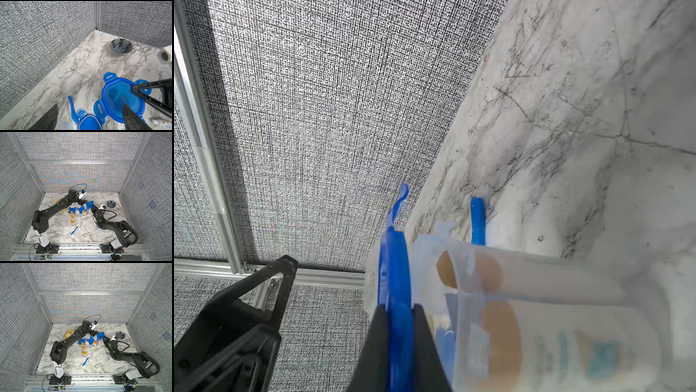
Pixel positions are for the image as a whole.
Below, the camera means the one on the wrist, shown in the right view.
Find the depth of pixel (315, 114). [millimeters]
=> 421 millimeters
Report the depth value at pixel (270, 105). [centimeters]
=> 39 centimeters
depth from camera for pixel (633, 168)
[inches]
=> 7 inches
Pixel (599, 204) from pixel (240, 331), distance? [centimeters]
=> 31 centimeters
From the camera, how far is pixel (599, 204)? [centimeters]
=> 21 centimeters
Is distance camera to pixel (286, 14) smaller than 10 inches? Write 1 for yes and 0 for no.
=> 0
